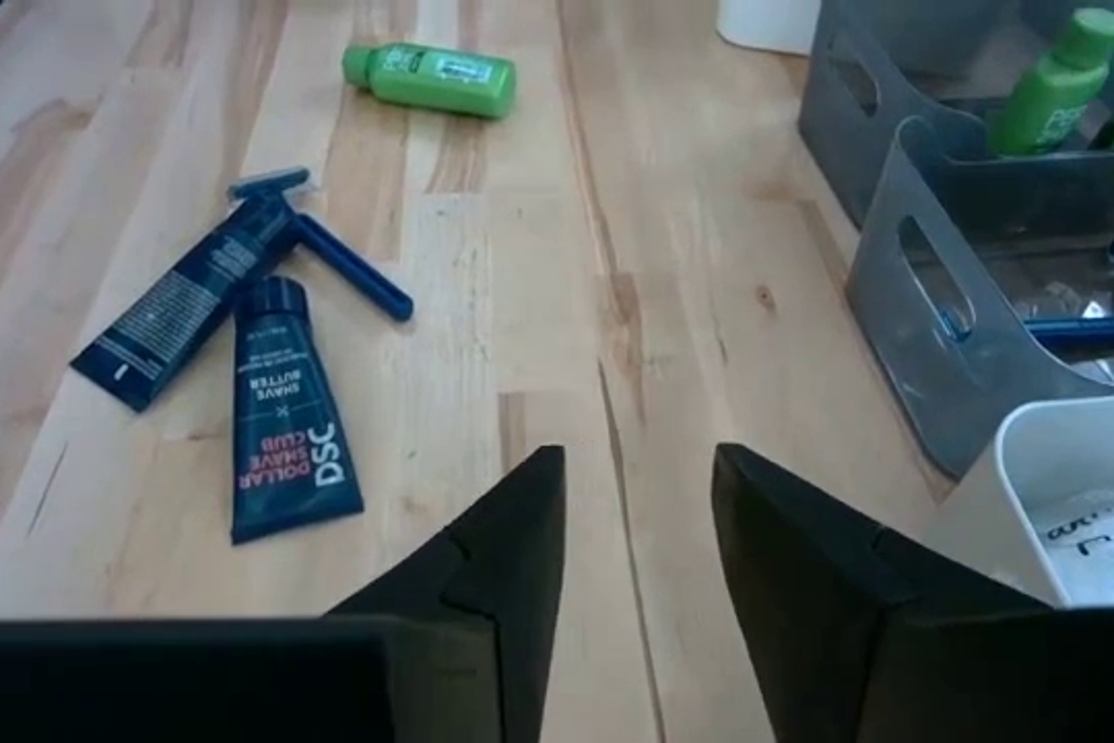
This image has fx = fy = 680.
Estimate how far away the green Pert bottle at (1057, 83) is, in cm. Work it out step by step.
True span ≈ 3.0 cm
Opposite edges: (1033, 68), (1086, 103)
Apparent span = sqrt((1086 - 1033)^2 + (103 - 68)^2) = 64 px
Distance from the camera = focal length * true span / apparent span = 680 * 3.0 / 64 = 31.9 cm
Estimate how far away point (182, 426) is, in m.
0.26
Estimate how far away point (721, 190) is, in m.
0.37
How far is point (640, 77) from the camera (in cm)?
43.0
